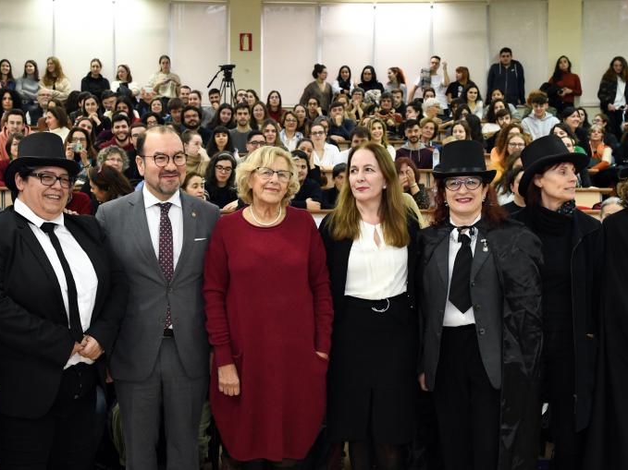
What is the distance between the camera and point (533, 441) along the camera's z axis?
314cm

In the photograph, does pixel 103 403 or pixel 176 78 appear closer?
pixel 103 403

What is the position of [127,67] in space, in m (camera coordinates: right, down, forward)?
(-3.40, -3.04, 14.17)

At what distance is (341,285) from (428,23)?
1393cm

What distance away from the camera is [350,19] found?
1631cm

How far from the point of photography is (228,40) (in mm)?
15922

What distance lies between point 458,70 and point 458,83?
263 millimetres

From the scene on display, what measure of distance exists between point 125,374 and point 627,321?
6.73ft

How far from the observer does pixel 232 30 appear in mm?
15824

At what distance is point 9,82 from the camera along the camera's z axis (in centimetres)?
1334

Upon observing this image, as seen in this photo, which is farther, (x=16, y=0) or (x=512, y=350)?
(x=16, y=0)

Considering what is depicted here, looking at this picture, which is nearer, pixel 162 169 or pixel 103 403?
pixel 162 169

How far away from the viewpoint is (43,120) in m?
9.29

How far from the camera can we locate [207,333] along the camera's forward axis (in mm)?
3173

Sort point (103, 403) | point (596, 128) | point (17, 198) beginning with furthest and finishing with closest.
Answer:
1. point (596, 128)
2. point (103, 403)
3. point (17, 198)

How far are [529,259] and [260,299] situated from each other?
1.08 m

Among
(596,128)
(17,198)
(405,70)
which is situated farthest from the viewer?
(405,70)

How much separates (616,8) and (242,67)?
7.42 m

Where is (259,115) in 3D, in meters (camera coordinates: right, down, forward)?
(-0.75, -1.64, 10.77)

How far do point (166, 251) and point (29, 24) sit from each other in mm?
13593

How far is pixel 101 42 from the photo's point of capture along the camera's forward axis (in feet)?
50.8

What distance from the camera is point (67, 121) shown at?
29.3 ft

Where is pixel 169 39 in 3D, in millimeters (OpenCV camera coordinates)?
(-2911, -3956, 15752)
